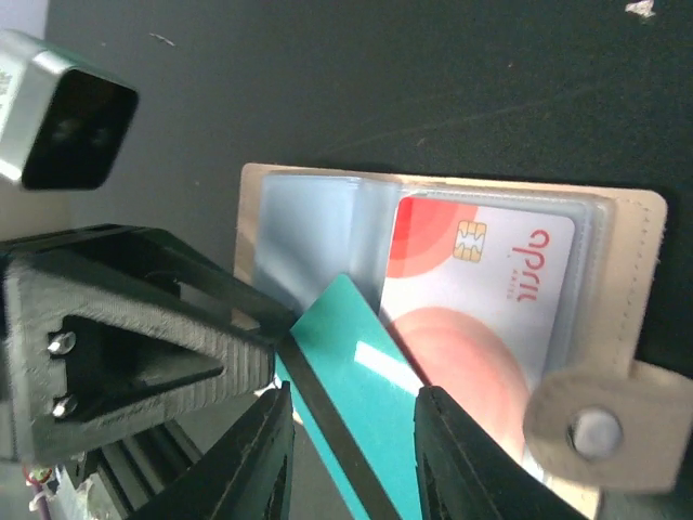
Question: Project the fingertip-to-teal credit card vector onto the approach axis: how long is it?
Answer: 1.6 inches

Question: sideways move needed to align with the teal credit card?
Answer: right by 0.2 inches

